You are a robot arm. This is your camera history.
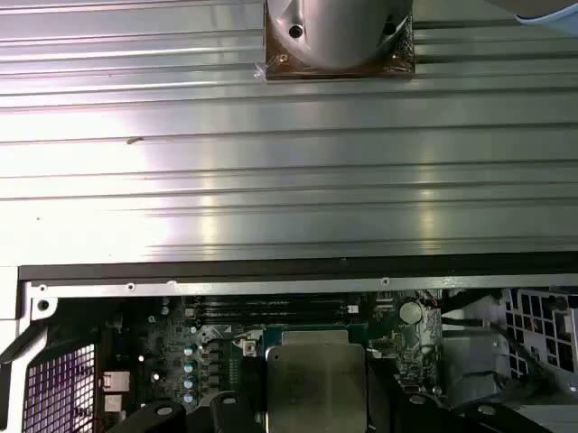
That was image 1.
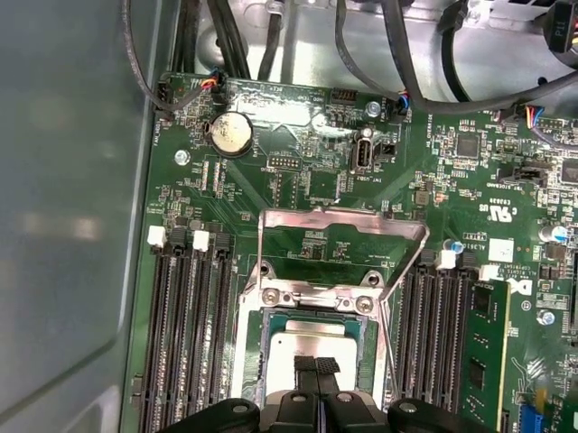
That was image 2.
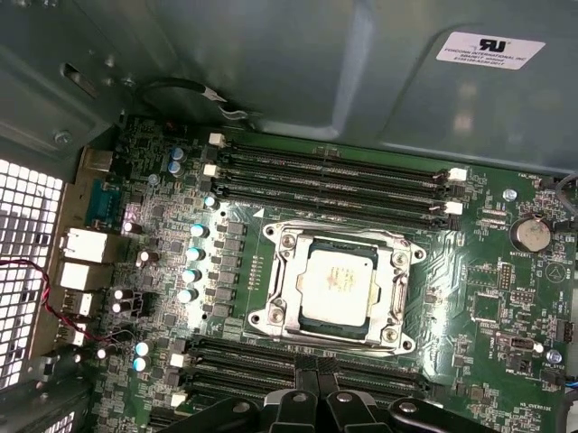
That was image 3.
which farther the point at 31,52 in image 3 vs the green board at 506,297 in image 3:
the green board at 506,297 in image 3
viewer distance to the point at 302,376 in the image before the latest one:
13.0 cm
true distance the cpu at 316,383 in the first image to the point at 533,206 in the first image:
34.0 cm
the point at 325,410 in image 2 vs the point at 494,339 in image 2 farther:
the point at 494,339 in image 2
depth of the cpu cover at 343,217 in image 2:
18.2 cm
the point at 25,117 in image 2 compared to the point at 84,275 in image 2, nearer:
the point at 25,117 in image 2
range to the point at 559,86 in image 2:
17.4 cm
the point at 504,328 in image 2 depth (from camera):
15.0 cm
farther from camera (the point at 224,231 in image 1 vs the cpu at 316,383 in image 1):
the point at 224,231 in image 1
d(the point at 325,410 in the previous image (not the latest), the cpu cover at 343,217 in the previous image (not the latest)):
9.7 cm
